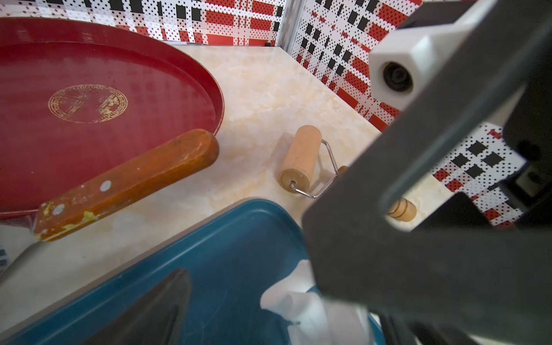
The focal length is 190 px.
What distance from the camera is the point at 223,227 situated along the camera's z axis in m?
0.185

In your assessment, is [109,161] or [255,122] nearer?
[109,161]

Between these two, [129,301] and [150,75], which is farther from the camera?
[150,75]

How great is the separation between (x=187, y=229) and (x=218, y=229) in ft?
0.091

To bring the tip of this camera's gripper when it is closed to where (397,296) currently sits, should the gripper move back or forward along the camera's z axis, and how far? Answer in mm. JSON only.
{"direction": "back", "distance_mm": 70}

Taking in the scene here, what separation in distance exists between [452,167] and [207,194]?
492 mm

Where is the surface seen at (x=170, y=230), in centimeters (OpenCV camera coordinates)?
(-9.8, 5.1, 17.4)

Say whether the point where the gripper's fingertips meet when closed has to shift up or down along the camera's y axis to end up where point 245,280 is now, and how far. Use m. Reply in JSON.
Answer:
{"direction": "down", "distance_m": 0.036}

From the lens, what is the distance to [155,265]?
0.489 feet

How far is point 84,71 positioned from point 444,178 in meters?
0.658

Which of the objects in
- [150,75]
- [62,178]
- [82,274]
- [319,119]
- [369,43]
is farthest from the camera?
[369,43]

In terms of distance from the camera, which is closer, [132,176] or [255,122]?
[132,176]

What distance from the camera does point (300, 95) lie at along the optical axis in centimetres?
40.7

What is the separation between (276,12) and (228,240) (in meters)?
0.583

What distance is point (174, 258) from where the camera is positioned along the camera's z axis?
15.7cm

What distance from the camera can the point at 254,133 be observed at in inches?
11.31

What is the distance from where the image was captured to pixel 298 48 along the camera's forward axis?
58.9cm

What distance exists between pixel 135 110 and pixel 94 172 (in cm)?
9.5

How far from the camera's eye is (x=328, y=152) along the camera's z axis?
0.297m

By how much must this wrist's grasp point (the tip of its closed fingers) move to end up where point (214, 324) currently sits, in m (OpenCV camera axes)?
(-0.046, 0.054, 0.044)

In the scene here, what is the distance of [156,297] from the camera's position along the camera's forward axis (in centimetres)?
7.7

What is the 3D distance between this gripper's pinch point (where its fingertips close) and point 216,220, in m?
0.103

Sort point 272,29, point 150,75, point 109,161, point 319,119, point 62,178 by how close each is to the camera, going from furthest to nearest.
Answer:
point 272,29
point 319,119
point 150,75
point 109,161
point 62,178

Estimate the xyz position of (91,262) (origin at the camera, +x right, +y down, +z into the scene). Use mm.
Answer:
(-140, 64, 144)

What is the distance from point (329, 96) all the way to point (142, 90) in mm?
359

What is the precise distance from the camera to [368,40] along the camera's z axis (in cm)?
45.1

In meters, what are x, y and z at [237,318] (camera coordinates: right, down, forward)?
(-0.031, 0.104, 0.145)
